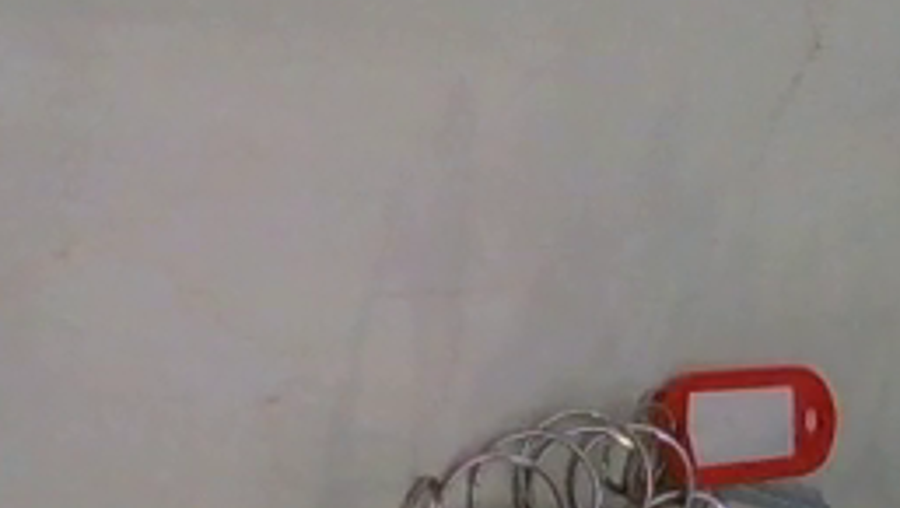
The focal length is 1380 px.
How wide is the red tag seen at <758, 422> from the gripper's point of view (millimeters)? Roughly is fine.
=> 22
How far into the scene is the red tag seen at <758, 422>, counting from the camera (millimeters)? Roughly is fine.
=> 271
